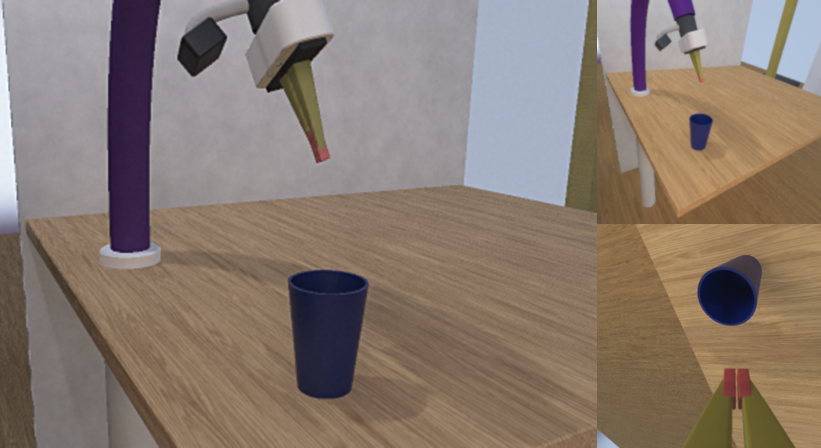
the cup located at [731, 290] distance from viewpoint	0.28 m
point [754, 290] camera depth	0.19 m
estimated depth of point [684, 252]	0.31 m
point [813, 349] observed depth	0.32 m
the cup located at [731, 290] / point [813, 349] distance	0.18 m
